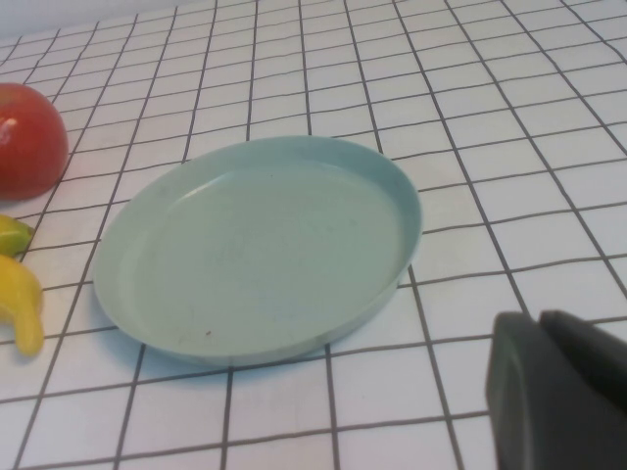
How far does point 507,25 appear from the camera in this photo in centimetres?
57.1

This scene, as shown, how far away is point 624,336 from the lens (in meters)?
0.286

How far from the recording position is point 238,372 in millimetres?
310

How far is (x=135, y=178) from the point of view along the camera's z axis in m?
0.460

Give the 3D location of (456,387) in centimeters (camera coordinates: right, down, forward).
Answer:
(6.7, 6.5, 27.9)

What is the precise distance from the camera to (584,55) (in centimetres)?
50.7

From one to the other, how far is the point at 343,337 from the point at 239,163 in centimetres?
17.5

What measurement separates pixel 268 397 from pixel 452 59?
14.70 inches

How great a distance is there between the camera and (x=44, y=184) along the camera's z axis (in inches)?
17.92

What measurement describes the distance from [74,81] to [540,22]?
0.470m

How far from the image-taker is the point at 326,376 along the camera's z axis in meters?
0.298

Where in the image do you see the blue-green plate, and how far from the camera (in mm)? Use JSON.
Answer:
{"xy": [258, 246], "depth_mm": 375}

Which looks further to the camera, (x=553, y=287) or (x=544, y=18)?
(x=544, y=18)

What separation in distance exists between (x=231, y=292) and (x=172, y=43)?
419mm

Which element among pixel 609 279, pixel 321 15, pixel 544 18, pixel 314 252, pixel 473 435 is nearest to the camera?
pixel 473 435

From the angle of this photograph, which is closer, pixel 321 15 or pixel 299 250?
pixel 299 250

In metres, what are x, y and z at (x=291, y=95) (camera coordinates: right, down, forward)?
(-0.018, -0.135, 0.526)

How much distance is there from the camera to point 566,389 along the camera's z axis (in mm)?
87
